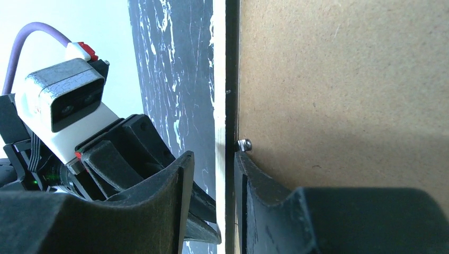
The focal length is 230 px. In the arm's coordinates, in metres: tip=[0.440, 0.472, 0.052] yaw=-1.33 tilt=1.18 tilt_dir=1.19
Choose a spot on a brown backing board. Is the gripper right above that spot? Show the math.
Brown backing board: at (343, 100)
Spot straight below the gripper: (246, 149)
Offset right in the picture ≈ 0.069 m
Offset up in the picture ≈ 0.046 m
Picture right, in the arm's axes = (cos(yaw), sin(yaw)) = (cos(-1.33), sin(-1.33)) = (0.238, -0.971)
Picture up, in the arm's axes = (-sin(yaw), cos(yaw)) = (0.971, 0.238)
Move = offset right · picture right + offset up · picture up = 0.069 · (0.238, -0.971) + 0.046 · (0.971, 0.238) = (0.061, -0.056) m
New position = tip + move = (0.440, 0.472) + (0.061, -0.056) = (0.501, 0.416) m
Distance to move = √(0.061² + (-0.056)²) = 0.083 m
Lined up (within 0.02 m)? 0.083 ≥ 0.02, so no
